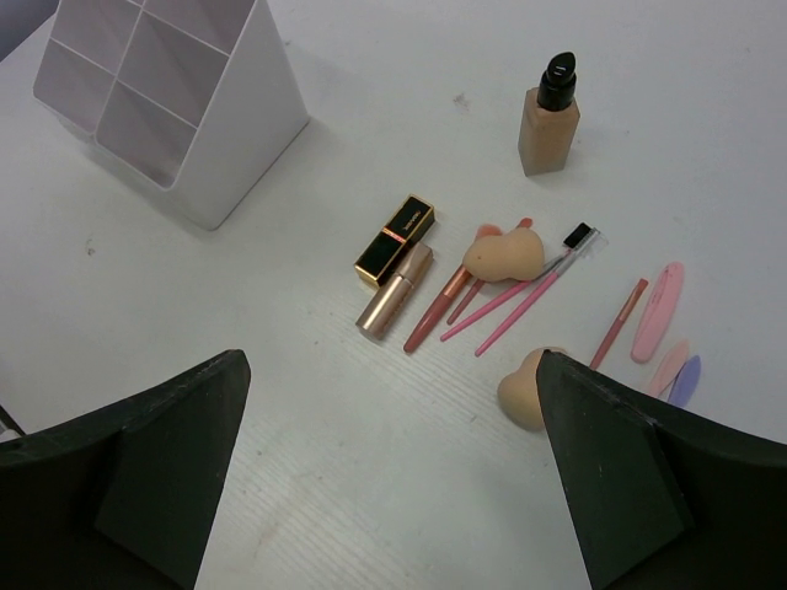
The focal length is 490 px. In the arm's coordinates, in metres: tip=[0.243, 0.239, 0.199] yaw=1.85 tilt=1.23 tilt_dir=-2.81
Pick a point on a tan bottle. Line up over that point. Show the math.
Tan bottle: at (549, 116)
Where the gripper would land: (433, 426)
Gap right in the image: about 0.089 m
Gap up in the image: about 0.197 m
Image right, in the arm's axes = (cos(yaw), sin(yaw)) = (cos(1.85), sin(1.85)) = (-0.276, 0.961)
Image up, in the arm's axes = (-sin(yaw), cos(yaw)) = (-0.961, -0.276)
Move = gap right * image right + gap up * image up = 0.089 * (-0.276, 0.961) + 0.197 * (-0.961, -0.276) = (-0.214, 0.031) m
Target = tip + move = (0.243, 0.239) + (-0.214, 0.031) = (0.029, 0.270) m
Length of the move = sqrt((-0.214)^2 + 0.031^2) = 0.216 m
Lined up already (within 0.02 m)? 0.216 >= 0.02, so no
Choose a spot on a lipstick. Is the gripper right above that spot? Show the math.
Lipstick: at (395, 241)
Where the gripper would land: (433, 426)
Gap right in the image: about -0.023 m
Gap up in the image: about 0.133 m
Image right, in the arm's axes = (cos(yaw), sin(yaw)) = (cos(1.85), sin(1.85)) = (-0.276, 0.961)
Image up, in the arm's axes = (-sin(yaw), cos(yaw)) = (-0.961, -0.276)
Move = gap right * image right + gap up * image up = -0.023 * (-0.276, 0.961) + 0.133 * (-0.961, -0.276) = (-0.121, -0.059) m
Target = tip + move = (0.243, 0.239) + (-0.121, -0.059) = (0.122, 0.180) m
Length of the move = sqrt((-0.121)^2 + (-0.059)^2) = 0.135 m
Lined up (within 0.02 m)? 0.135 >= 0.02, so no
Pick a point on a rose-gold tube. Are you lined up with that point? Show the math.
Rose-gold tube: at (395, 290)
Where the gripper would land: (433, 426)
Gap right in the image: about -0.024 m
Gap up in the image: about 0.095 m
Image right, in the arm's axes = (cos(yaw), sin(yaw)) = (cos(1.85), sin(1.85)) = (-0.276, 0.961)
Image up, in the arm's axes = (-sin(yaw), cos(yaw)) = (-0.961, -0.276)
Move = gap right * image right + gap up * image up = -0.024 * (-0.276, 0.961) + 0.095 * (-0.961, -0.276) = (-0.085, -0.049) m
Target = tip + move = (0.243, 0.239) + (-0.085, -0.049) = (0.158, 0.190) m
Length of the move = sqrt((-0.085)^2 + (-0.049)^2) = 0.098 m
Lined up (within 0.02 m)? 0.098 >= 0.02, so no
